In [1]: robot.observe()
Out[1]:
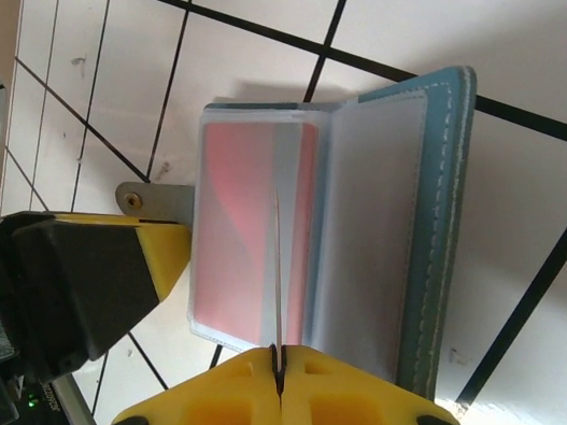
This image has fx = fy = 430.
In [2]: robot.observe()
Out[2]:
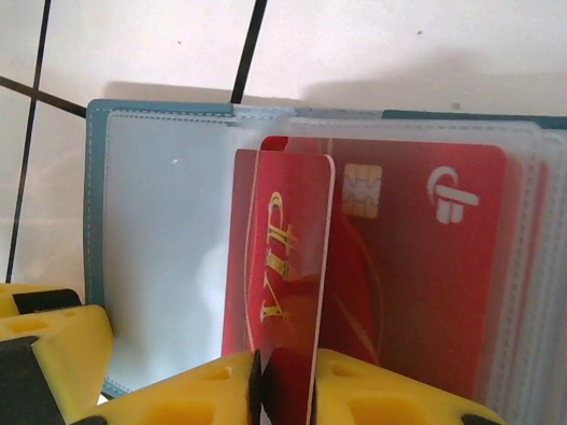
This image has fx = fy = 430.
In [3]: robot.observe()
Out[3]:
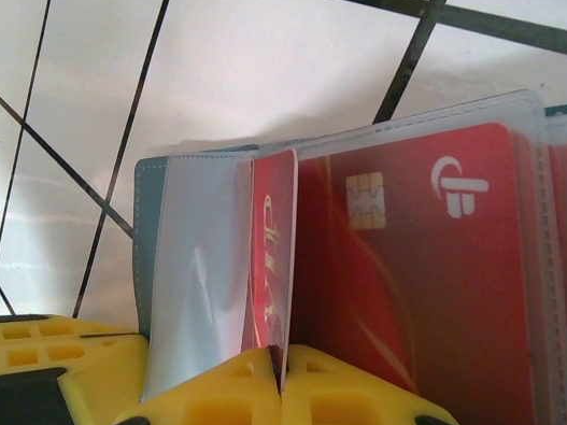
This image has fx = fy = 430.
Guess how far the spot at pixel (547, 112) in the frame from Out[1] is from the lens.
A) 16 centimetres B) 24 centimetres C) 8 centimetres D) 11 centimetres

D) 11 centimetres

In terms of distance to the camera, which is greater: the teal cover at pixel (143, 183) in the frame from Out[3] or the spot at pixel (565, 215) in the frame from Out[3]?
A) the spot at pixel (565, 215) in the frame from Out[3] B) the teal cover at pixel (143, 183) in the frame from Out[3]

B) the teal cover at pixel (143, 183) in the frame from Out[3]

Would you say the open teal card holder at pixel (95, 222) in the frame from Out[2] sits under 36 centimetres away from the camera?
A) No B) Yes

B) Yes

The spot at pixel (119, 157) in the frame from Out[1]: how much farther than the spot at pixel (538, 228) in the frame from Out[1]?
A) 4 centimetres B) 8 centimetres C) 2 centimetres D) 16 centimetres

D) 16 centimetres

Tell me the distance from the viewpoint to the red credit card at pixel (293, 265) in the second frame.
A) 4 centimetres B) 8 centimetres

B) 8 centimetres

